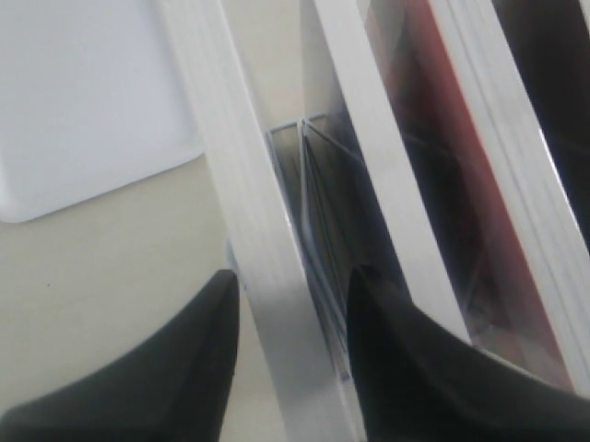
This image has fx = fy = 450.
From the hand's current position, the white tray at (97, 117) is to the left.
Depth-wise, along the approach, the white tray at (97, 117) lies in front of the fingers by 26.4 centimetres.
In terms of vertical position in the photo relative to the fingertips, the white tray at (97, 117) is further up.
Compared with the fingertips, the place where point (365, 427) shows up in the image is lower.
